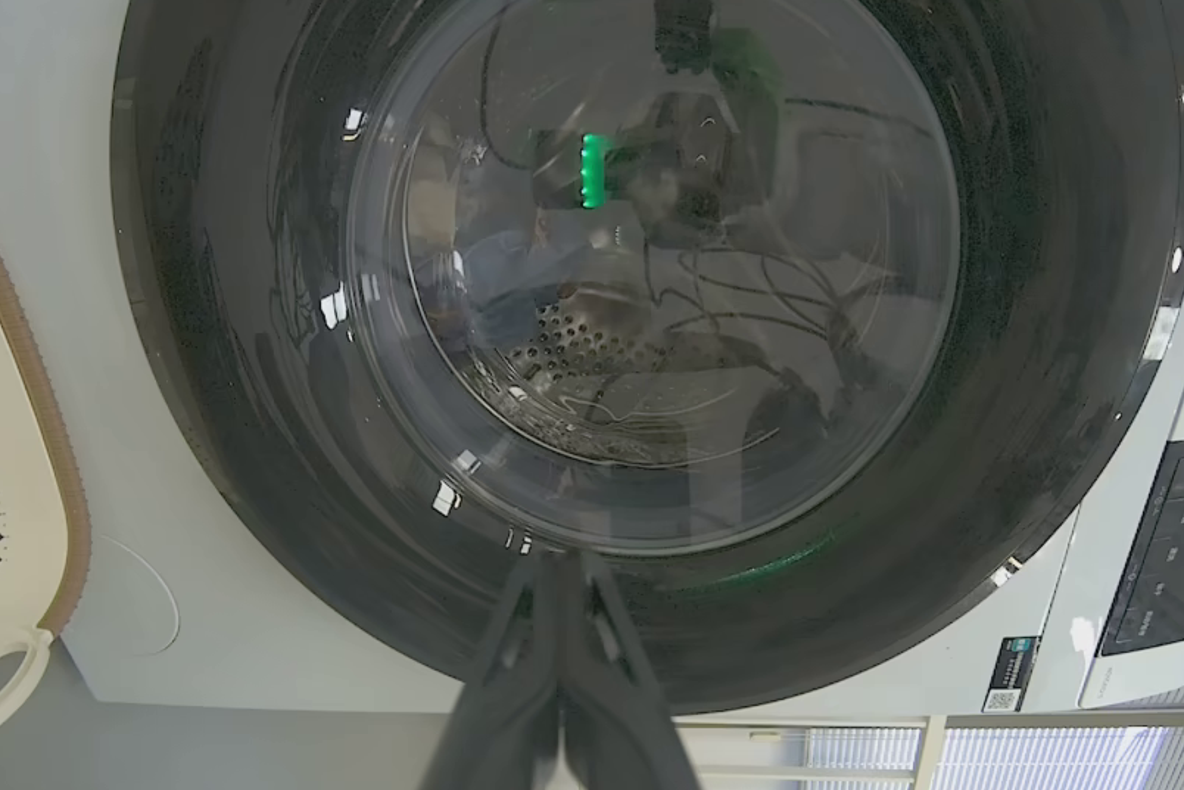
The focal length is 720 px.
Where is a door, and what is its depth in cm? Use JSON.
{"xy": [1036, 373], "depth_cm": 31.4}
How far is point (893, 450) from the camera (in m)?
0.35
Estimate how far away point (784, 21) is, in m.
0.30
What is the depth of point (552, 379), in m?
0.39
